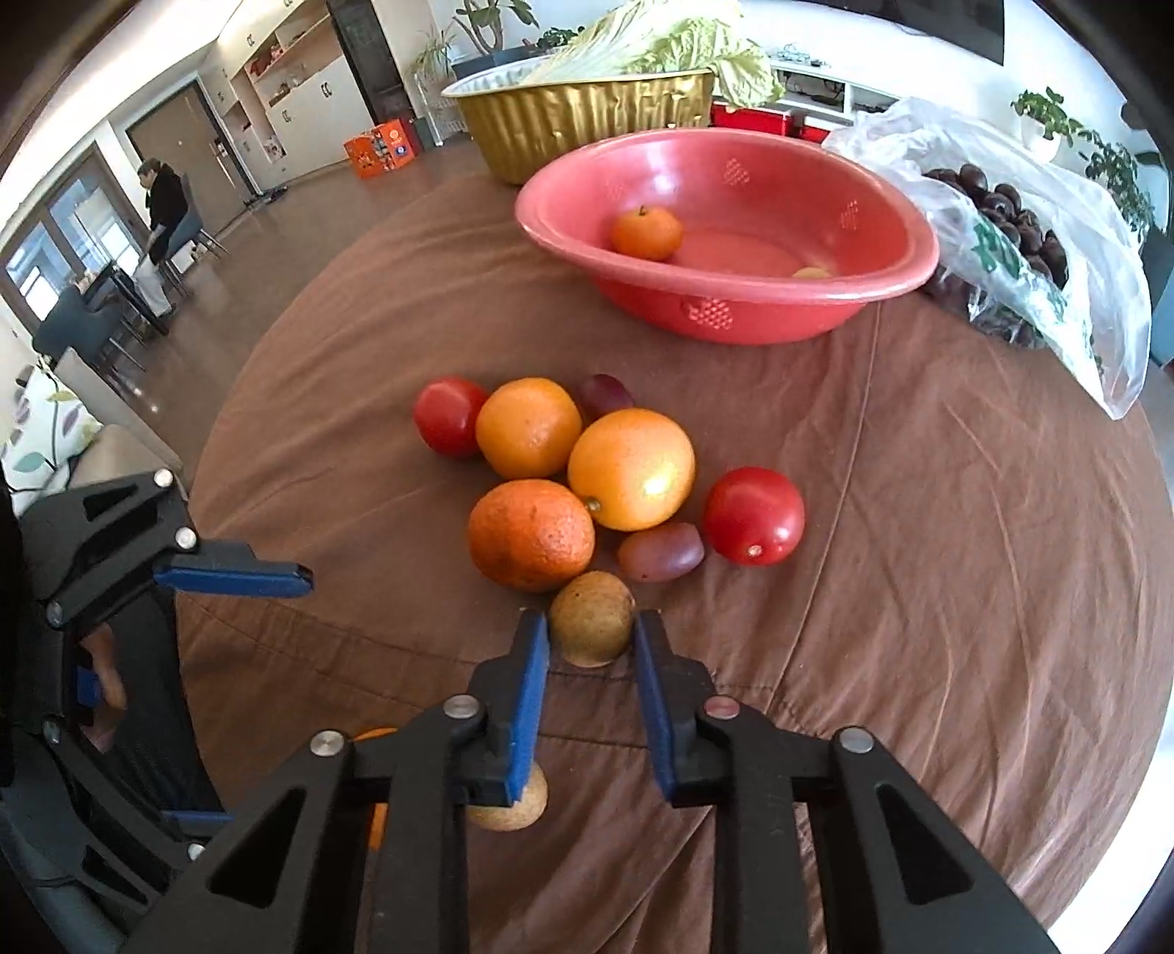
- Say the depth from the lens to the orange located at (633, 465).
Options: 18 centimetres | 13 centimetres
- 13 centimetres
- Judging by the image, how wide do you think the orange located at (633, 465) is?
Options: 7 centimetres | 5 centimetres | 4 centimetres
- 4 centimetres
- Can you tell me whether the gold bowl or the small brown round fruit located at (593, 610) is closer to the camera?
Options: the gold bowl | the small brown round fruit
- the small brown round fruit
